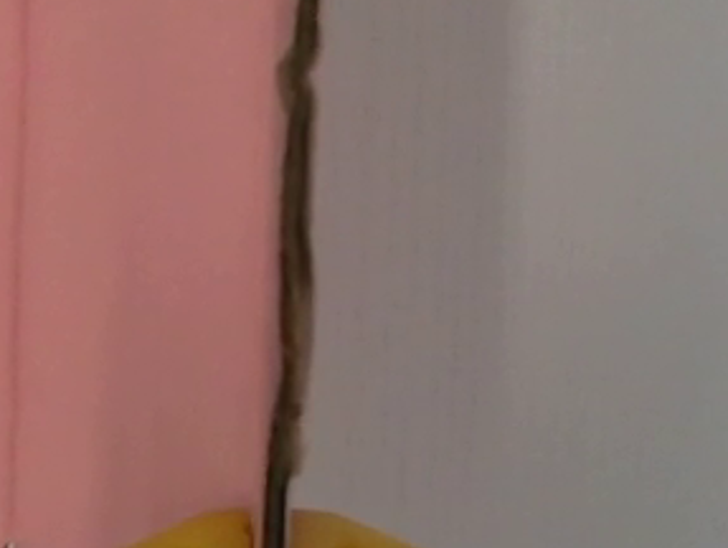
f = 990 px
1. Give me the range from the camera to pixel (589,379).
roughly 21.6cm
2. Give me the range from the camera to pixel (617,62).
roughly 20.8cm
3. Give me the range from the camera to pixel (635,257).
roughly 21.6cm
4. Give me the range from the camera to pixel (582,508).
roughly 21.9cm
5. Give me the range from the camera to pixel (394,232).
roughly 19.2cm
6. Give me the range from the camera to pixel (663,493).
roughly 22.7cm
